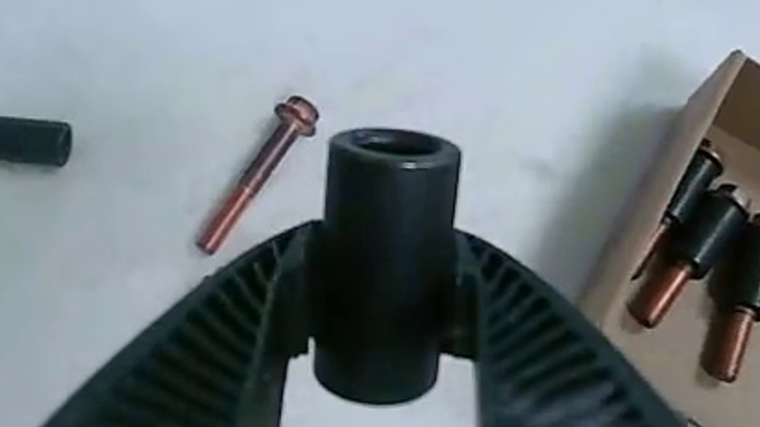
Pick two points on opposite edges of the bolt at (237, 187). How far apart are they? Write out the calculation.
Physical size ~ 7.1 cm
Endpoints: (198, 235), (310, 102)
Apparent size = sqrt((310 - 198)**2 + (235 - 102)**2) = 174 px
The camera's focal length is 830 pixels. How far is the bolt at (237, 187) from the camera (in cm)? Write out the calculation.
Depth = focal length * physical size / apparent size = 830 * 7.1 / 174 = 33.9 cm
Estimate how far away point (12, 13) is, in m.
0.366
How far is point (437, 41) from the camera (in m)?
0.389
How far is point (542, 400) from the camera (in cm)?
9.2
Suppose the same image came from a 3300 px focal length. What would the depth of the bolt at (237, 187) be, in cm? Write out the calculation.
Depth = focal length * physical size / apparent size = 3300 * 7.1 / 174 = 134.7 cm
